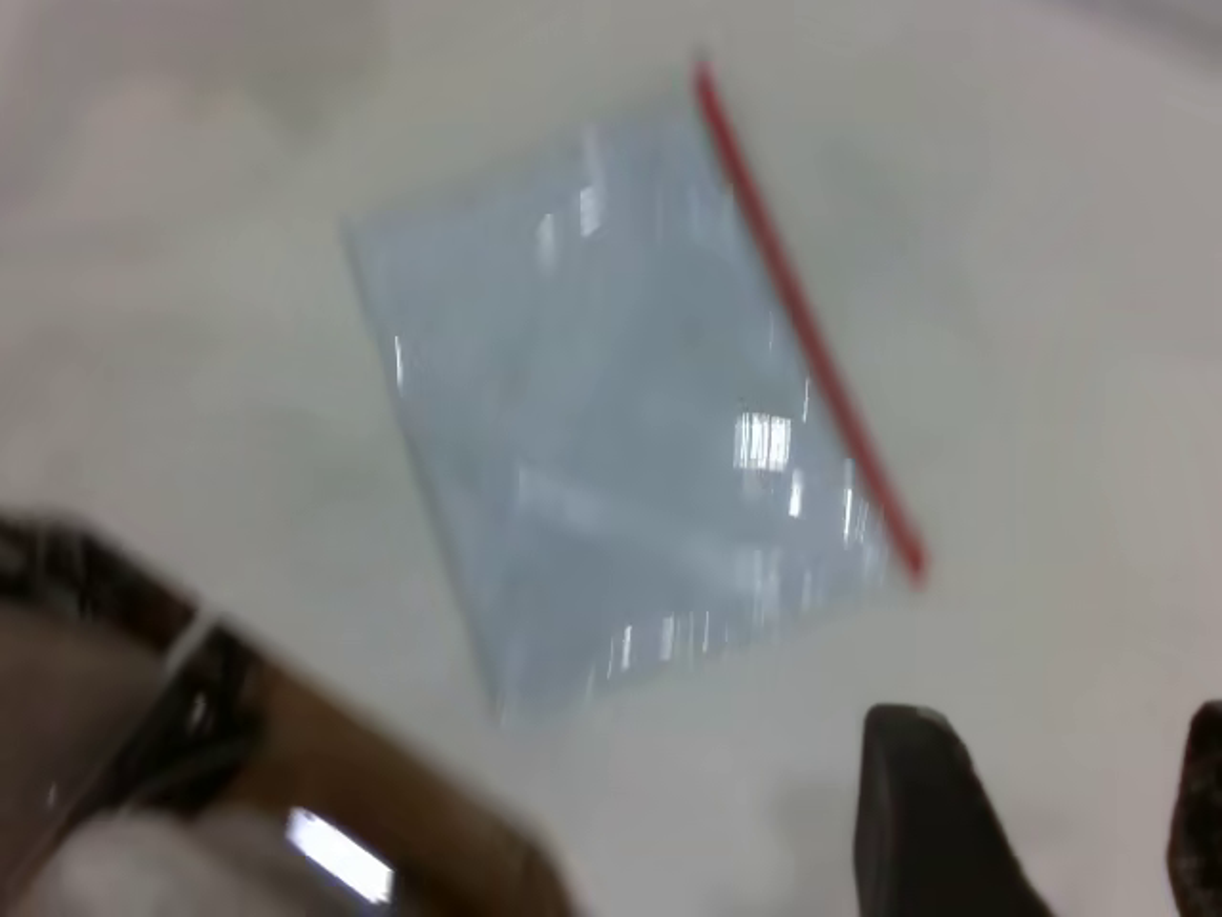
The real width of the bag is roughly 0.23 m.
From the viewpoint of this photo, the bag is 0.63 m away.
